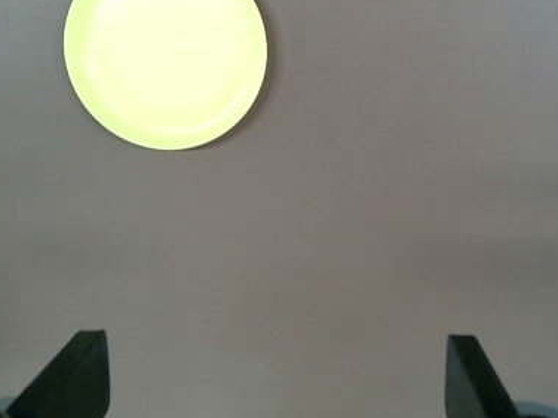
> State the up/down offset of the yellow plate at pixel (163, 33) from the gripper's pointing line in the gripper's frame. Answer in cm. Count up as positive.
+11.5
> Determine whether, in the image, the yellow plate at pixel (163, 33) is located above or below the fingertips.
above
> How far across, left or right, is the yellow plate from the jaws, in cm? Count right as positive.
-13.1
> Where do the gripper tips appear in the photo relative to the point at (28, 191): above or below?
below
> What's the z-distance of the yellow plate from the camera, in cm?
53.0
